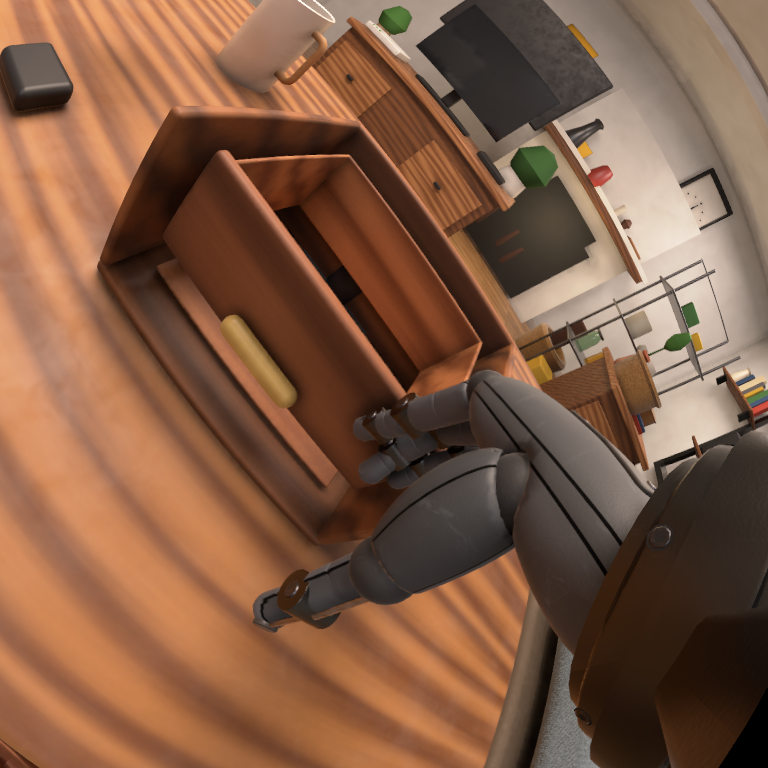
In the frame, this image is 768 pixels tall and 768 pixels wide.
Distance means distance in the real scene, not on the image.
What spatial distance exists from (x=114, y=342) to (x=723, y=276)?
188.32 inches

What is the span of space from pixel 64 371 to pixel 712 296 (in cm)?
481.4

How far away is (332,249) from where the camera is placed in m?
0.296

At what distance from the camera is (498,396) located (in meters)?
0.101

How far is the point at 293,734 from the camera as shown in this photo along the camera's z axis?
6.24 inches

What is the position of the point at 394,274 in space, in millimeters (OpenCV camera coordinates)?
(8, -82, 288)

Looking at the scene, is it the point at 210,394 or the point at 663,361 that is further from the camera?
the point at 663,361

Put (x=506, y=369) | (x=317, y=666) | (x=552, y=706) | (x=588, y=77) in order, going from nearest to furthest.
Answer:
(x=317, y=666)
(x=506, y=369)
(x=552, y=706)
(x=588, y=77)

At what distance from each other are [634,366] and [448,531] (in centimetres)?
258.5

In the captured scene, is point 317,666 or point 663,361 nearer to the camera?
point 317,666

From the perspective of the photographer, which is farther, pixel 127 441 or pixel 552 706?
pixel 552 706

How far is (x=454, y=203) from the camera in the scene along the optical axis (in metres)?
2.218

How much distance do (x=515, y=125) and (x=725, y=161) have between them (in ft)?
8.580

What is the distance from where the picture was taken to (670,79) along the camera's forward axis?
2.226 metres

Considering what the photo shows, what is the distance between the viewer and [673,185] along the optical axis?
2.639m

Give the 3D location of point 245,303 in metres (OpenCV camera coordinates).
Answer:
(-0.067, -0.039, 0.179)

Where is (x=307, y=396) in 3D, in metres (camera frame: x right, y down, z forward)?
(-0.038, 0.006, 0.194)

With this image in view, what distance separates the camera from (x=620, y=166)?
9.136 ft

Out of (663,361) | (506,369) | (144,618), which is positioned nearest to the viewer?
(144,618)

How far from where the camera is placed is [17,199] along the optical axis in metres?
0.145

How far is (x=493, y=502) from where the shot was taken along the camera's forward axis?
0.074 meters

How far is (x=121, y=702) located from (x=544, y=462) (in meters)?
0.203

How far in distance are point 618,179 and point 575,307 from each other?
147.4cm
